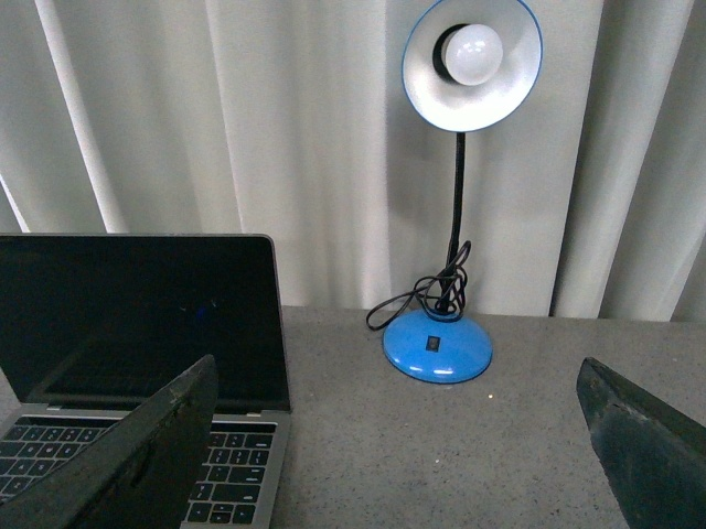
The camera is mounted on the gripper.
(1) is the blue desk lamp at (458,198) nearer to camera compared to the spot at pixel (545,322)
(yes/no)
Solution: Yes.
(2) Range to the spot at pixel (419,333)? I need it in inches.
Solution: Roughly 21.9 in.
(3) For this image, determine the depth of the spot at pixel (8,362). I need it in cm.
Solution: Roughly 44.8 cm.
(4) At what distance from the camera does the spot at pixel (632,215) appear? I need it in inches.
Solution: Roughly 22.4 in.
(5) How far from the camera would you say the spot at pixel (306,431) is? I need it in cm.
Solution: Roughly 46.0 cm.
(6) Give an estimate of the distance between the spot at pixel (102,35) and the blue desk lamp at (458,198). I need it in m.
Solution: Roughly 0.450 m.
